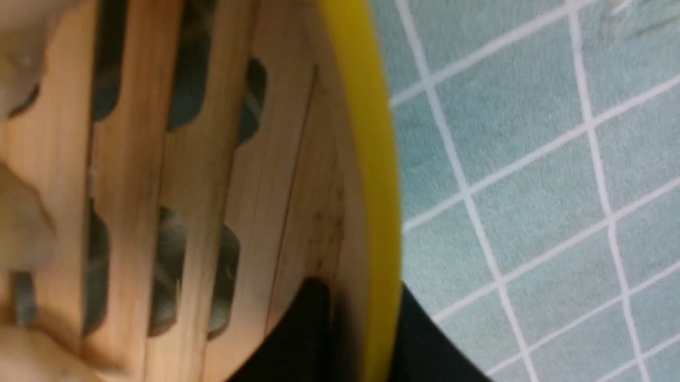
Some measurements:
- depth from camera for pixel [67, 312]
A: 11.0 cm
B: 6.0 cm
- A
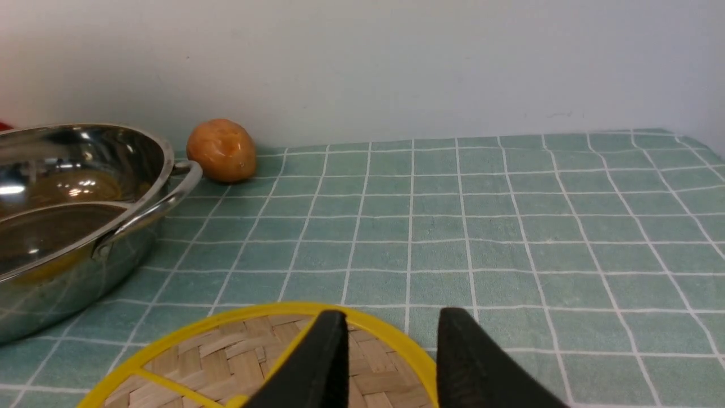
- depth from camera for pixel [248, 36]
A: 33.7 cm
B: 13.0 cm
C: 54.3 cm
D: 21.0 cm
- C
